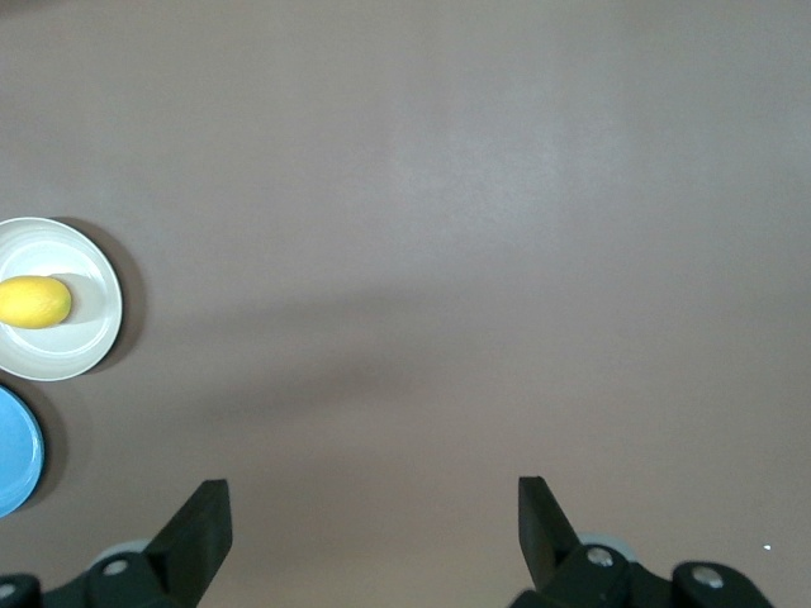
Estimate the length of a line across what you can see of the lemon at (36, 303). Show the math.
True size: about 5.9 cm
Endpoints: (36, 276), (36, 328)
Size in the image = 328 - 276 = 52 px
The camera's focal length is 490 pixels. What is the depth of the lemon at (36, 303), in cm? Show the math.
Depth = focal length * true size / size in the image = 490 * 5.9 / 52 = 55.6 cm
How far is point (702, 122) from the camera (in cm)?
56.2
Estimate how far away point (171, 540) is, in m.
0.11
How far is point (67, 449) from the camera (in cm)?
62.6
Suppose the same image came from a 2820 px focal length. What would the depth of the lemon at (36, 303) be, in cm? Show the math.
Depth = focal length * true size / size in the image = 2820 * 5.9 / 52 = 320.0 cm
